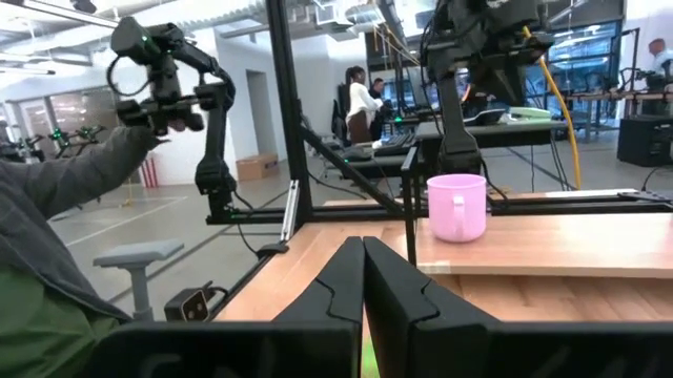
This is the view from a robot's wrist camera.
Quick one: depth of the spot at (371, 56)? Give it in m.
Approx. 4.853 metres.
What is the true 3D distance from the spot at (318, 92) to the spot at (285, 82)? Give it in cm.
Approx. 445.1 centimetres.
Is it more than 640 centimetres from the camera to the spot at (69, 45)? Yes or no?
No.
